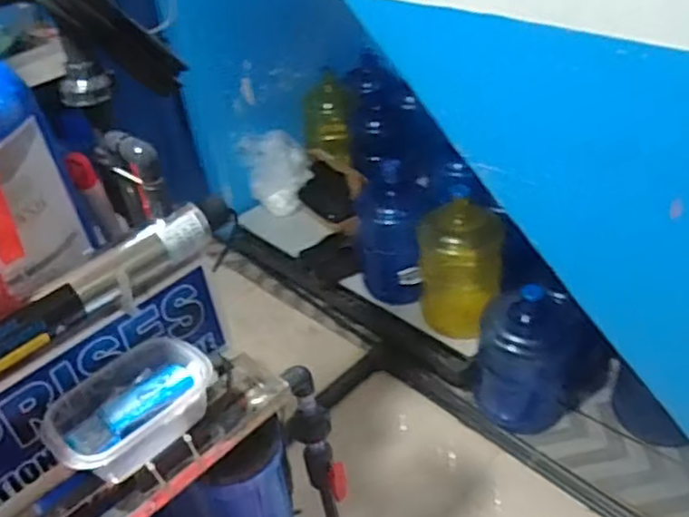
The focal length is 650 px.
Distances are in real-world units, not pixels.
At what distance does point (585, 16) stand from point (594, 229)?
43.2 cm

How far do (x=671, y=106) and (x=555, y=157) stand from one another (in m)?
0.259

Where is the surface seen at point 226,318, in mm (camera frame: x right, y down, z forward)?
(-431, 220, 2350)

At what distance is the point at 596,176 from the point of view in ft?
4.302

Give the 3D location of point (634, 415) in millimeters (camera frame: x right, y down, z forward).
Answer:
(857, 466, 1910)

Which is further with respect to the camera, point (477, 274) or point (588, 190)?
point (477, 274)

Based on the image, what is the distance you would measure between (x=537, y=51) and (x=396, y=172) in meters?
0.714

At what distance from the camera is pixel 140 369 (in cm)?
78.8

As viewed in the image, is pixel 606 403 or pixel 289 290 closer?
pixel 606 403

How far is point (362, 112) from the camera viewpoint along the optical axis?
2412 mm

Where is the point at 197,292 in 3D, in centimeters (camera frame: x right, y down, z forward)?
(-18.6, 4.3, 81.6)

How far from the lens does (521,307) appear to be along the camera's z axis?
1768mm

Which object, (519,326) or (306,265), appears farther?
(306,265)

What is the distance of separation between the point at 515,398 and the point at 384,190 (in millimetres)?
718

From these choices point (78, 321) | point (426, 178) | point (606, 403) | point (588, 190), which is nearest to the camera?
point (78, 321)

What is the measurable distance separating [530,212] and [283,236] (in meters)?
1.162

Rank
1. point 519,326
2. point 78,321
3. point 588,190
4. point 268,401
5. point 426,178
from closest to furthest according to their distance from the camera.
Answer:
point 78,321 → point 268,401 → point 588,190 → point 519,326 → point 426,178

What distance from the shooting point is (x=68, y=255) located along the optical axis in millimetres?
765

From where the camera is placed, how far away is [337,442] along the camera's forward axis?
6.855 ft

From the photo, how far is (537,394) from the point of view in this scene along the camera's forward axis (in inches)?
68.23

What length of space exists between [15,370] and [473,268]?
1.574 m

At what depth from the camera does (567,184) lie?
1.362 meters

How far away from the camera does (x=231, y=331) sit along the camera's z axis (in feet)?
7.392
